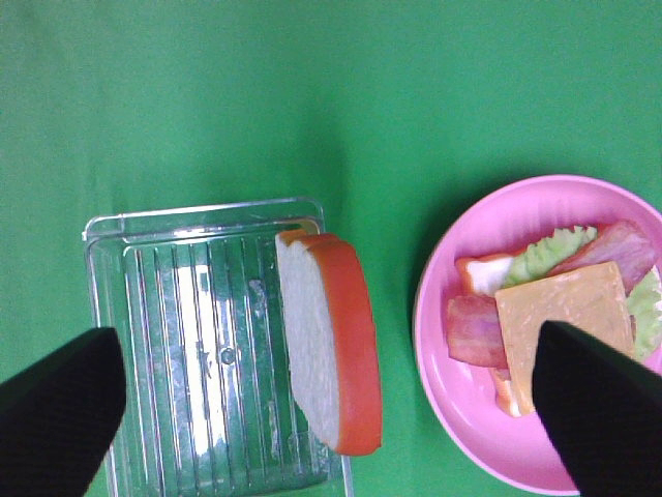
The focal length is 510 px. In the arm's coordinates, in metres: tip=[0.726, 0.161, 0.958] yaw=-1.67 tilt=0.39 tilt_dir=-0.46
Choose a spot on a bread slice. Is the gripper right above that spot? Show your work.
Bread slice: pixel (329, 326)
Spot straight below the gripper: (276, 274)
Error right in the image ≈ 0.016 m
Error up in the image ≈ -0.010 m
Image right, in the arm's axes = (cos(yaw), sin(yaw)) = (cos(-1.67), sin(-1.67)) = (-0.099, -0.995)
Image up, in the arm's axes = (-sin(yaw), cos(yaw)) = (0.995, -0.099)
Move = error right · image right + error up · image up = 0.016 · (-0.099, -0.995) + (-0.010) · (0.995, -0.099) = (-0.012, -0.015) m
Target = tip + move = (0.726, 0.161) + (-0.012, -0.015) = (0.714, 0.146) m
Length of the move = √((-0.012)² + (-0.015)²) = 0.019 m
Lined up (within 0.02 m)? 0.019 < 0.02, so yes
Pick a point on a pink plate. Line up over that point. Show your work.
Pink plate: pixel (511, 447)
Spot straight below the gripper: (276, 274)
Error right in the image ≈ 0.161 m
Error up in the image ≈ -0.117 m
Image right, in the arm's axes = (cos(yaw), sin(yaw)) = (cos(-1.67), sin(-1.67)) = (-0.099, -0.995)
Image up, in the arm's axes = (-sin(yaw), cos(yaw)) = (0.995, -0.099)
Move = error right · image right + error up · image up = 0.161 · (-0.099, -0.995) + (-0.117) · (0.995, -0.099) = (-0.132, -0.149) m
Target = tip + move = (0.726, 0.161) + (-0.132, -0.149) = (0.594, 0.012) m
Length of the move = √((-0.132)² + (-0.149)²) = 0.199 m
Already lined up (within 0.02 m)? 0.199 ≥ 0.02, so no
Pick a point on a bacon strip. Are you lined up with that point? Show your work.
Bacon strip: pixel (474, 339)
Spot straight below the gripper: (276, 274)
Error right in the image ≈ 0.129 m
Error up in the image ≈ -0.040 m
Image right, in the arm's axes = (cos(yaw), sin(yaw)) = (cos(-1.67), sin(-1.67)) = (-0.099, -0.995)
Image up, in the arm's axes = (-sin(yaw), cos(yaw)) = (0.995, -0.099)
Move = error right · image right + error up · image up = 0.129 · (-0.099, -0.995) + (-0.040) · (0.995, -0.099) = (-0.053, -0.124) m
Target = tip + move = (0.726, 0.161) + (-0.053, -0.124) = (0.673, 0.037) m
Length of the move = √((-0.053)² + (-0.124)²) = 0.135 m
Lined up (within 0.02 m)? 0.135 ≥ 0.02, so no
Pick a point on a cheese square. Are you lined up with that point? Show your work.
Cheese square: pixel (584, 297)
Spot straight below the gripper: (276, 274)
Error right in the image ≈ 0.200 m
Error up in the image ≈ -0.012 m
Image right, in the arm's axes = (cos(yaw), sin(yaw)) = (cos(-1.67), sin(-1.67)) = (-0.099, -0.995)
Image up, in the arm's axes = (-sin(yaw), cos(yaw)) = (0.995, -0.099)
Move = error right · image right + error up · image up = 0.200 · (-0.099, -0.995) + (-0.012) · (0.995, -0.099) = (-0.032, -0.198) m
Target = tip + move = (0.726, 0.161) + (-0.032, -0.198) = (0.694, -0.037) m
Length of the move = √((-0.032)² + (-0.198)²) = 0.201 m
Lined up (within 0.02 m)? 0.201 ≥ 0.02, so no
